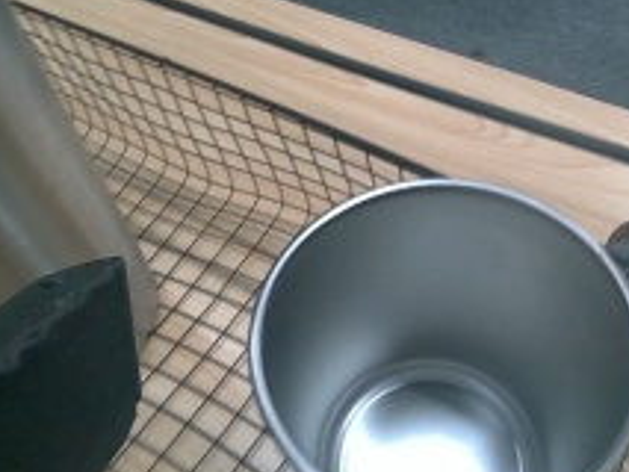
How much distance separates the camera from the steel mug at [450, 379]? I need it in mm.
195 mm
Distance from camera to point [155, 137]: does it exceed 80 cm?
no
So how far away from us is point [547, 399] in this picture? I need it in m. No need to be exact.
0.17 m
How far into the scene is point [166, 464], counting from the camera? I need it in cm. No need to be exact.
23 cm
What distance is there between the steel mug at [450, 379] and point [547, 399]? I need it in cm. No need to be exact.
3 cm
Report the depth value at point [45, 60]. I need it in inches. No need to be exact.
15 in
